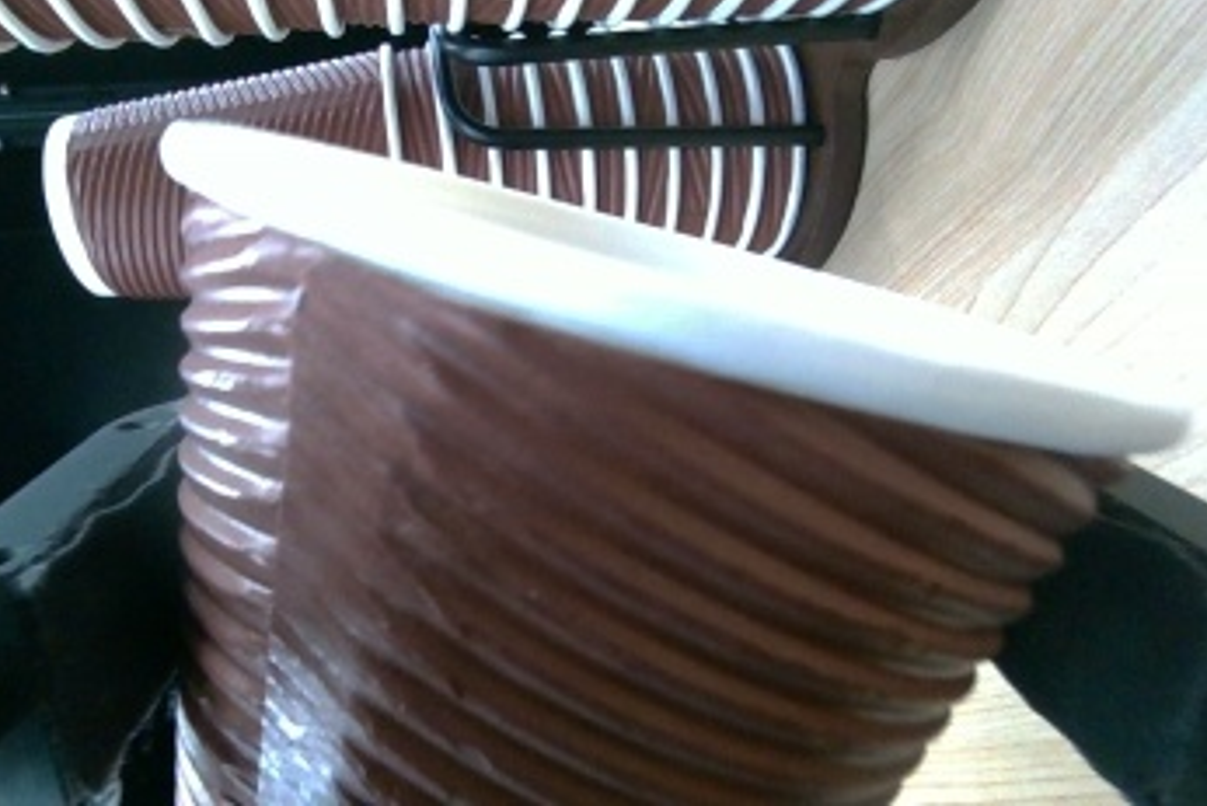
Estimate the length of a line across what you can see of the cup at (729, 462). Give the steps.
Physical span ~ 8.0 cm
Endpoints: (186, 462), (1114, 462)
Span in the image = 1114 - 186 = 928 px
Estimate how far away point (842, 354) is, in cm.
4.9
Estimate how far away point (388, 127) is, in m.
0.23
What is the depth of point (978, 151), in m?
0.19
